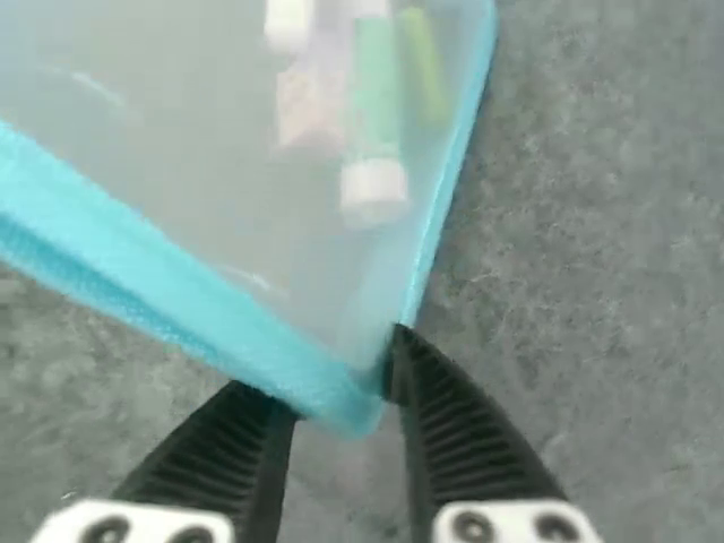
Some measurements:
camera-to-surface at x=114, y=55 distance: 0.179 metres
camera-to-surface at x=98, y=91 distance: 0.177 metres
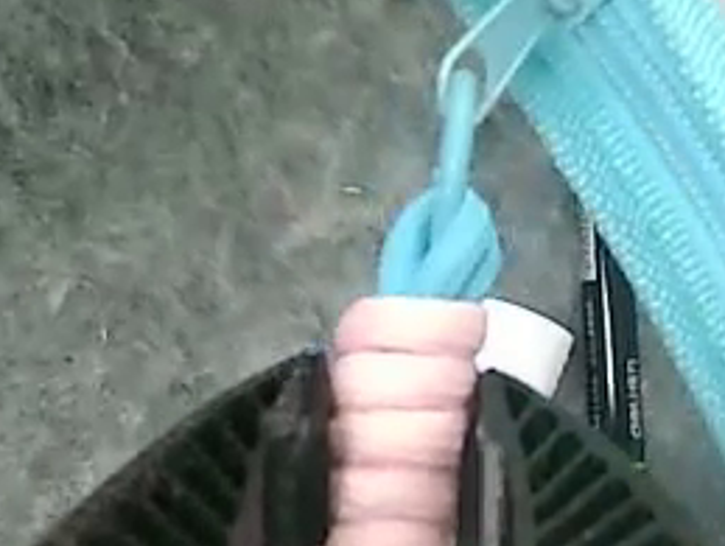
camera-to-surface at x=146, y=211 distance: 0.240 metres
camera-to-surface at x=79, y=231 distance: 0.238 metres
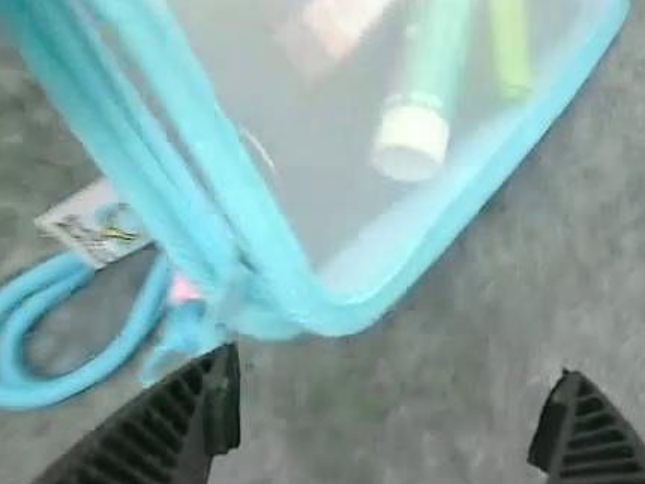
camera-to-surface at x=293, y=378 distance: 0.228 metres
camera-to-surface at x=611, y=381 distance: 0.268 metres
